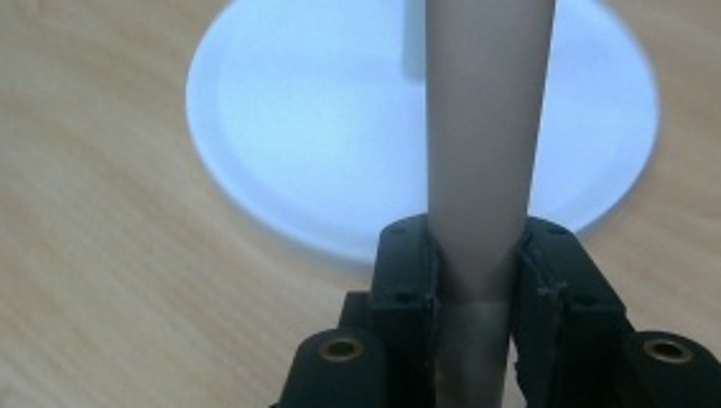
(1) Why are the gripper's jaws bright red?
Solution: The gripper's jaws are not red; they are black or very dark.
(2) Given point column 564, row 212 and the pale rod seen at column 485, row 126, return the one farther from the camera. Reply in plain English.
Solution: The farther one is point column 564, row 212.
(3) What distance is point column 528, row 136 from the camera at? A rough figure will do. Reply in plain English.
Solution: Estimated at 8 cm.
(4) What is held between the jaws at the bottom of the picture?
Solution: It is a long, smooth, greyish rod or tube.
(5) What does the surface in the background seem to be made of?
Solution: Light wood or a wood-look material
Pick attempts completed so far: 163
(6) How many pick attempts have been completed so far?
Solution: So far, 163 pick attempts have been completed.
